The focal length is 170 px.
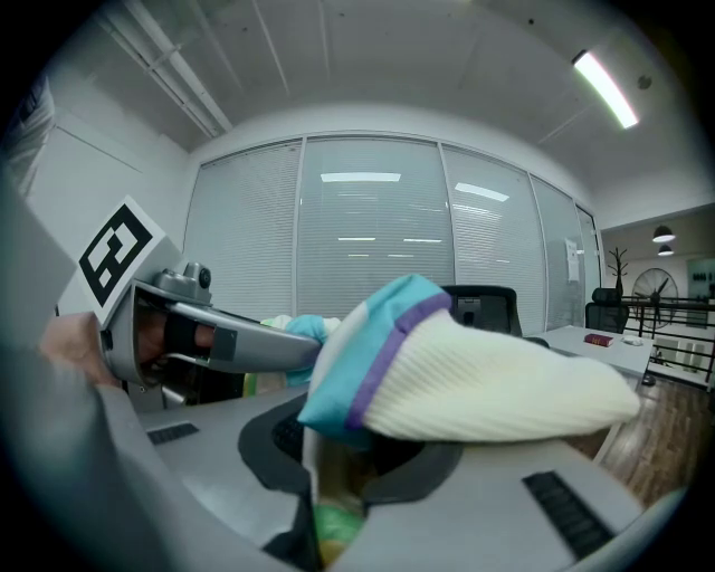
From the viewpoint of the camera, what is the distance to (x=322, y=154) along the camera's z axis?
99.7 centimetres

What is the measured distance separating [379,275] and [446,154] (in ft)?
3.602

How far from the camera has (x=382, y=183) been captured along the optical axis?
1.009 metres

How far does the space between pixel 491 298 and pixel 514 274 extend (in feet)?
3.547

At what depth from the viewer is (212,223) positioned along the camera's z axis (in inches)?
38.90

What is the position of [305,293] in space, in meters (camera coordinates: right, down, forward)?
(-0.321, 0.031, 1.005)

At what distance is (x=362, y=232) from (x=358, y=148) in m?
0.659

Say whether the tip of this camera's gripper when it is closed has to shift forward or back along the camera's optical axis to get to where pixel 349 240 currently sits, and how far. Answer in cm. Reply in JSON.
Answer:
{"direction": "forward", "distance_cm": 90.5}

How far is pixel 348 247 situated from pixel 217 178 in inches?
49.51

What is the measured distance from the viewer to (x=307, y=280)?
1.005 meters

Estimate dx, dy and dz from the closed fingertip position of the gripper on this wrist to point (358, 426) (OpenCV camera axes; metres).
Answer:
(0.007, -0.006, -0.059)

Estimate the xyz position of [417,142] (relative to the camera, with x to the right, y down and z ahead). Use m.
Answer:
(0.448, -1.104, 1.003)

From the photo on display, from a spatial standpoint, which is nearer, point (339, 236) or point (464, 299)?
point (464, 299)

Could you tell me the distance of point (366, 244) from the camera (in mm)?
1014

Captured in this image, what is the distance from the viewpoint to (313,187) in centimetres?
100.2

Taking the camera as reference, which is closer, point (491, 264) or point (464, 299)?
point (464, 299)

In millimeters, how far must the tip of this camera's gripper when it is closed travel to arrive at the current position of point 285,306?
1002

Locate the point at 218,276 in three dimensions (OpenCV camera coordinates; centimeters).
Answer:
(-98.5, -8.3, 99.1)

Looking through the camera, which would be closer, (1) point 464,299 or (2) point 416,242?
(1) point 464,299

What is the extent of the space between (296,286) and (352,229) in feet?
1.619

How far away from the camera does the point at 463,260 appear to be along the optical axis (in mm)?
1026

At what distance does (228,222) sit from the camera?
38.99 inches

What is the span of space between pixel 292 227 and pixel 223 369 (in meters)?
1.078

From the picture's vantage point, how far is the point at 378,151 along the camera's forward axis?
3.290 ft

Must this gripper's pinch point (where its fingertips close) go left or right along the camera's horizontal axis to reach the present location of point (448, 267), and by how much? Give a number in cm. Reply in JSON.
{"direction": "right", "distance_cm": 60.1}
